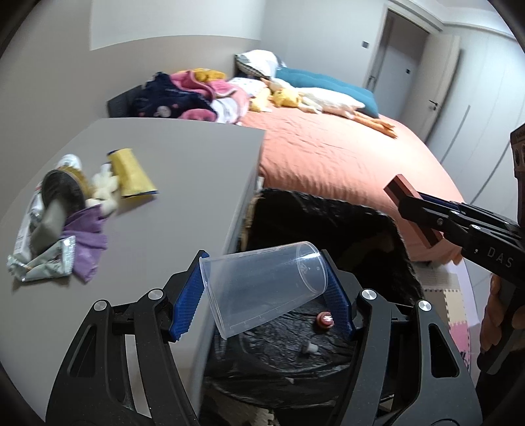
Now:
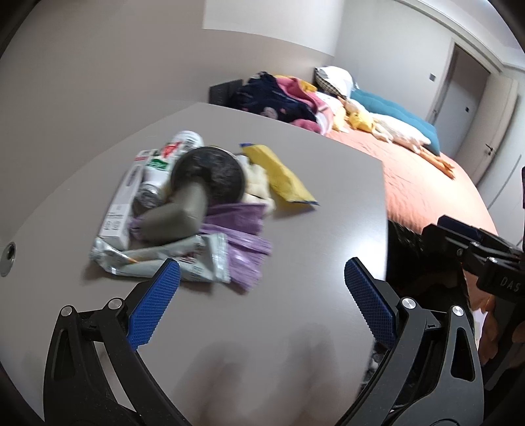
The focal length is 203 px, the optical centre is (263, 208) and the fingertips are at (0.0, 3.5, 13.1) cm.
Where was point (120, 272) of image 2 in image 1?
[25, 278]
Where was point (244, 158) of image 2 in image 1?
[107, 165]
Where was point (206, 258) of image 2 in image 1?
[62, 258]
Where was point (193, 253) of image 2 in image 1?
[59, 255]
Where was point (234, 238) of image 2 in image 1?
[81, 238]
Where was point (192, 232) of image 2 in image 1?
[55, 239]
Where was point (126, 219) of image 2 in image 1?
[26, 239]
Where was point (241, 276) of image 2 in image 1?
[82, 269]
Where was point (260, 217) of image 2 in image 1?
[99, 216]
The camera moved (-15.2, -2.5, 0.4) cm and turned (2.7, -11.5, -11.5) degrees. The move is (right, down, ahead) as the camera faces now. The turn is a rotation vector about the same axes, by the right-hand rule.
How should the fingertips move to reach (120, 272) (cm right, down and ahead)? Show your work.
Same point in image 1: (25, 278)
Lens distortion: large, but it has little effect on this depth
Corrected for the turn = (25, 278) rotated by (-2.7, 11.5, 11.5) degrees = (95, 238)
Parallax in y = 238 - 272 = -34 px
Pixels from centre = 238 - 208 = 30 px
Depth = (focal length · move down - pixels from centre · move ahead) / parallax = (203 · (-2.5) - 30 · 0.4) / (-34) = (-507.5 - 12) / (-34) = -519.5 / (-34) = 15.3 cm
Right of the camera ≈ -13.8 cm
Down from the camera ≈ 6.2 cm
From the fingertips = (right, down, depth) - fingertips = (-13.8, 6.2, 15.3) - (0.0, 3.5, 13.1) = (-13.8, 2.7, 2.2) cm
Between the fingers? no
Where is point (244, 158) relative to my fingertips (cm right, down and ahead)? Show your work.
Same point in image 1: (107, 165)
Lens distortion: too large to triangulate
Estimated depth ≈ 28.9 cm
Right of the camera ≈ -2.8 cm
Down from the camera ≈ -7.4 cm
From the fingertips = (right, down, depth) - fingertips = (-2.8, -7.4, 28.9) - (0.0, 3.5, 13.1) = (-2.8, -10.9, 15.8) cm
Between the fingers? no
